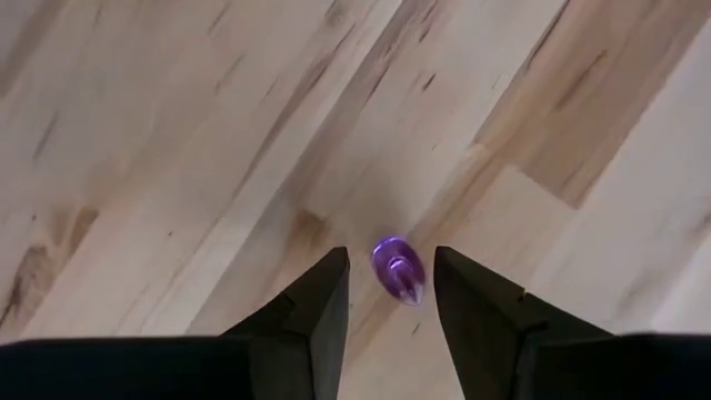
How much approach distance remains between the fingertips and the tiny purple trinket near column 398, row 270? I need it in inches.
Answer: 0.3
